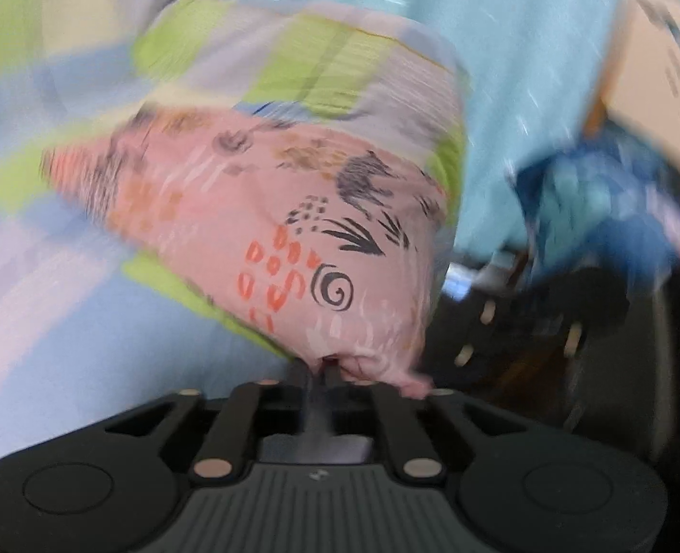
Between the turquoise curtain located at (517, 94) and the blue patterned cloth located at (614, 213), how far is it? Measure in centimeters. Tell me briefly. Answer: 32.5 cm or so.
Given the blue patterned cloth located at (614, 213) and the turquoise curtain located at (517, 94), return the one closer to the camera. Answer in a sentence. Answer: That would be the blue patterned cloth.
Now find how far the spot at (314, 114) is from the spot at (162, 242). Measure in centimeters. Tell me briefly. Answer: About 33.8 cm.
What is the Euclidean distance between the spot at (563, 232) and the spot at (252, 166)? Measure in centimeters. Tell me briefly. Answer: Looks like 52.4 cm.
how far apart the spot at (162, 199) and the spot at (244, 393)
Measure in centimeters. Tell me briefly. Answer: About 16.3 cm.
